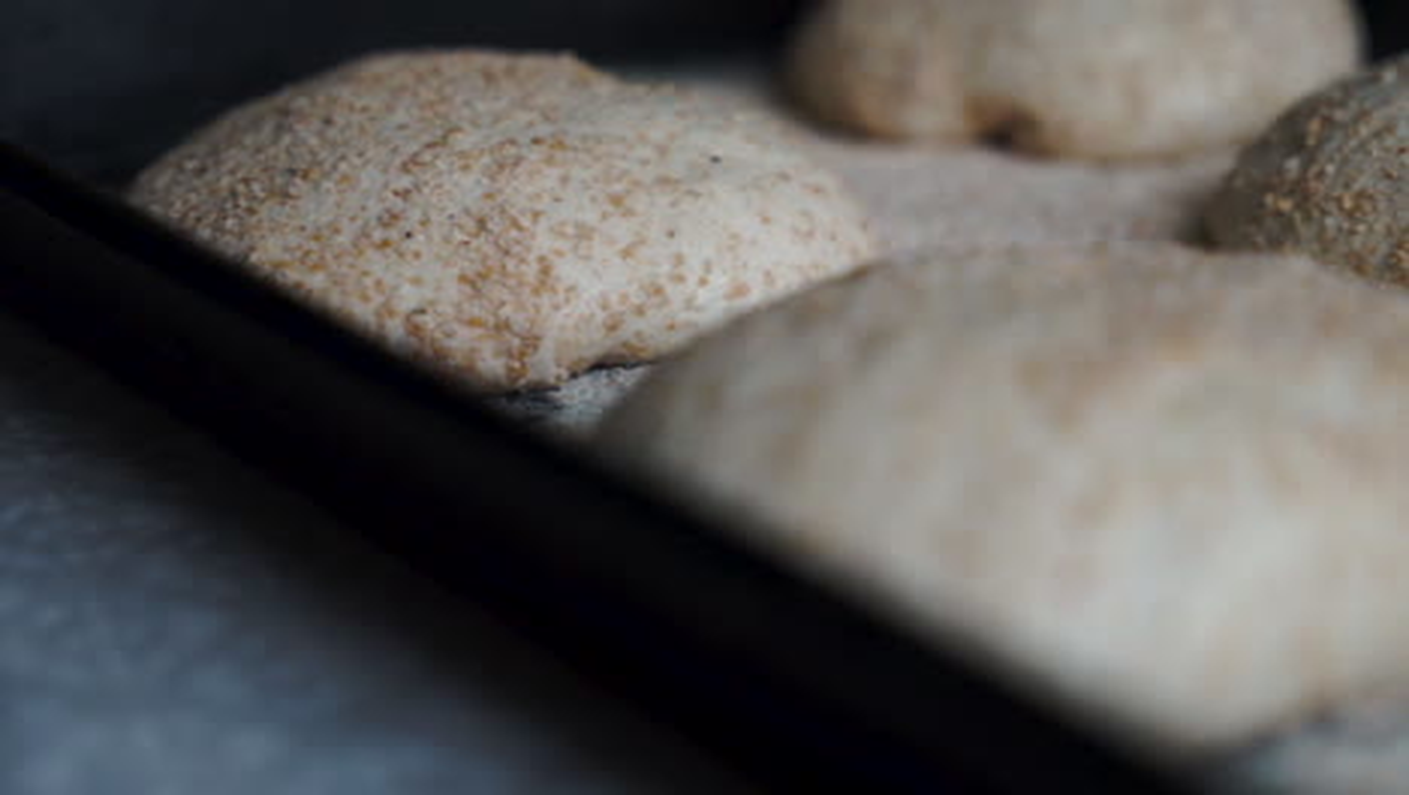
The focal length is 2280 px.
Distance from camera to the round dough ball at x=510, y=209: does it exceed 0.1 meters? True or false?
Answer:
true
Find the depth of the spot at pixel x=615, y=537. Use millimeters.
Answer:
230
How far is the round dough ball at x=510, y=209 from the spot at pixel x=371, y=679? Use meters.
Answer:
0.087
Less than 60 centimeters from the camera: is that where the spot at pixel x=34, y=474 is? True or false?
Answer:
true
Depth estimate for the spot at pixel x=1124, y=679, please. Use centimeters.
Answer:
23.2
